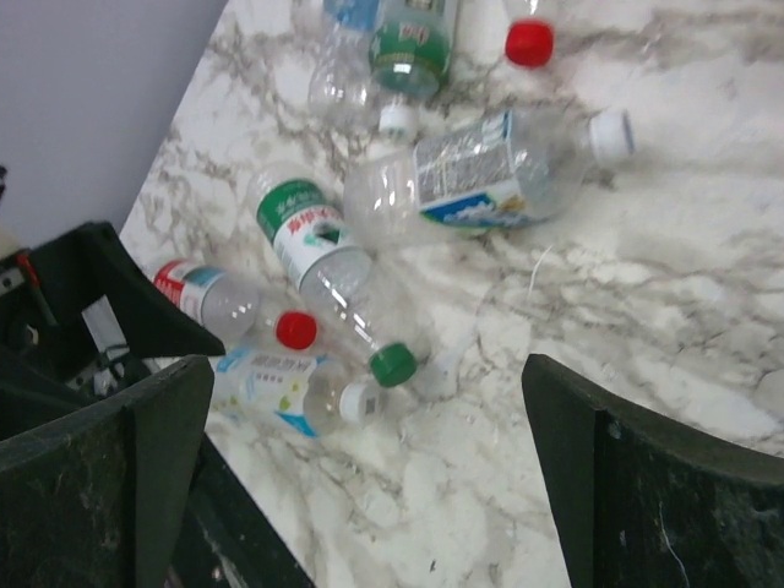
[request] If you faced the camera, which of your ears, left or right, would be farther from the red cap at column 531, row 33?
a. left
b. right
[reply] b. right
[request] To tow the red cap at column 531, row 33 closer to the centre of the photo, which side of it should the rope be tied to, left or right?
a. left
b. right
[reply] a. left
